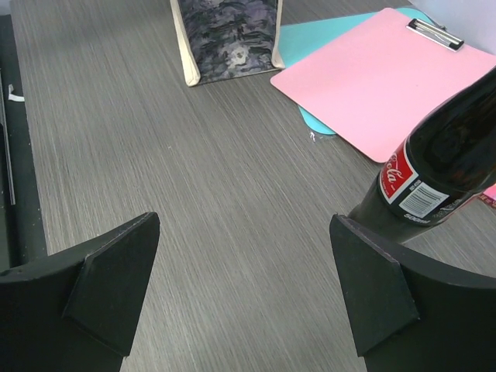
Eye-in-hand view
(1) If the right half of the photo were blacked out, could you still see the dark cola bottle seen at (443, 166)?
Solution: No
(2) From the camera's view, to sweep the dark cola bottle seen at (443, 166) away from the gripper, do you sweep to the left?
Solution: No
